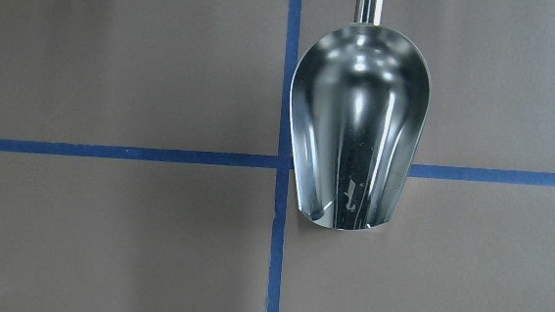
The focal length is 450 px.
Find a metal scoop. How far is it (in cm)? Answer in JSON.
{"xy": [360, 82], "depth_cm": 31.7}
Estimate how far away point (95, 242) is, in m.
0.37
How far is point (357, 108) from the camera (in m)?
0.32
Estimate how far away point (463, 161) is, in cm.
35.2
